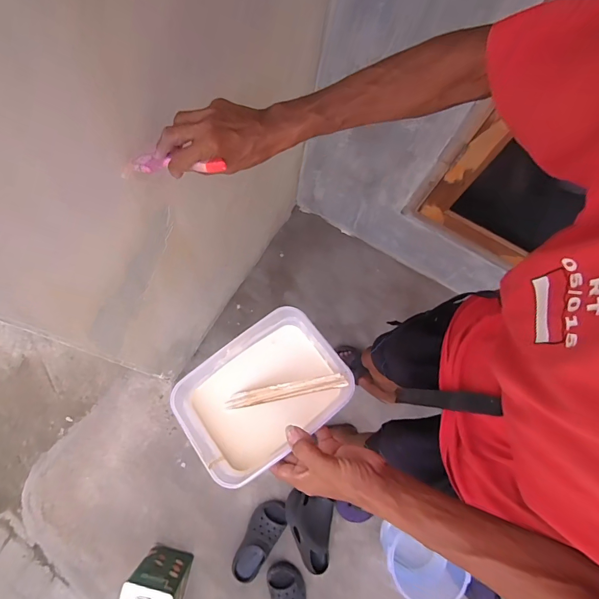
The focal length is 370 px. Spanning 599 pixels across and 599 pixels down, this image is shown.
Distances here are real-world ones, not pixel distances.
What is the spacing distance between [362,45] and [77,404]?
1540 millimetres

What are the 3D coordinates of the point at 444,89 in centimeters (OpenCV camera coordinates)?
(14.8, -21.9, 38.5)

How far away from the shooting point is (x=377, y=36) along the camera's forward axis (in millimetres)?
783

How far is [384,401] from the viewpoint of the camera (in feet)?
4.399

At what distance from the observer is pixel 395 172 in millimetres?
1077

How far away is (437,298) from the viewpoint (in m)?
1.494

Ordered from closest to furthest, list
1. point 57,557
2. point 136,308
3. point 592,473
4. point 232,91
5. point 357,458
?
point 592,473 < point 357,458 < point 136,308 < point 232,91 < point 57,557

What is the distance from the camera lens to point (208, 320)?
129.0 cm

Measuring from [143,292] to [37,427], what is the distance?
1087mm

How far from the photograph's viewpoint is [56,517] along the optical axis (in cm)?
130.2

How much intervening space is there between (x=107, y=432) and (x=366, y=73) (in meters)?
1.440

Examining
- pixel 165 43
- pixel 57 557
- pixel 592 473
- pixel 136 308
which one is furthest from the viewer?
pixel 57 557

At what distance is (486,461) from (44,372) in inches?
62.36

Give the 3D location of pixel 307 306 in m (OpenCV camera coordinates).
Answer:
(0.024, 0.021, 1.525)

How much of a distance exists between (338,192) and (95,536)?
1.471 metres

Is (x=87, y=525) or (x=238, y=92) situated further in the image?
(x=87, y=525)

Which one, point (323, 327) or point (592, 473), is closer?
point (592, 473)

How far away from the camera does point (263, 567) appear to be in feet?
4.143

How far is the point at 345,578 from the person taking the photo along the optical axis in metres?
1.249

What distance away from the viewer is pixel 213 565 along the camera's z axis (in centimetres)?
125.7

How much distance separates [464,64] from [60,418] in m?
1.664

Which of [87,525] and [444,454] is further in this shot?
[87,525]

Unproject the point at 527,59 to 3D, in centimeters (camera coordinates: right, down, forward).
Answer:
(17.8, -19.1, 29.8)
